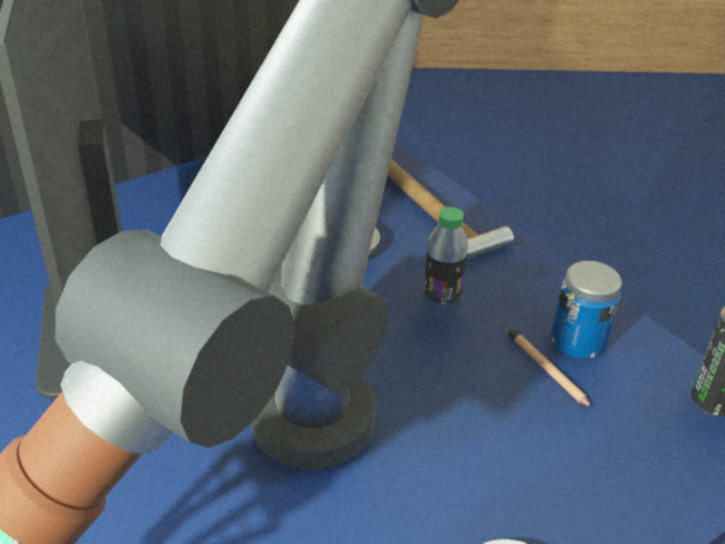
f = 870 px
the spot at (189, 1) depth	1.270 m
the spot at (578, 330) range from camera	1.046 m
depth reading for the bottle seen at (446, 263)	1.088 m
the bottle seen at (446, 263) to the spot at (145, 416) straight line	0.599 m
the marker seen at (548, 367) depth value	1.049 m
farther from viewpoint the spot at (90, 111) vs the spot at (271, 344)	the spot at (90, 111)
the spot at (145, 416) distance from lens	0.551 m
lens-to-spot at (156, 372) distance	0.515 m
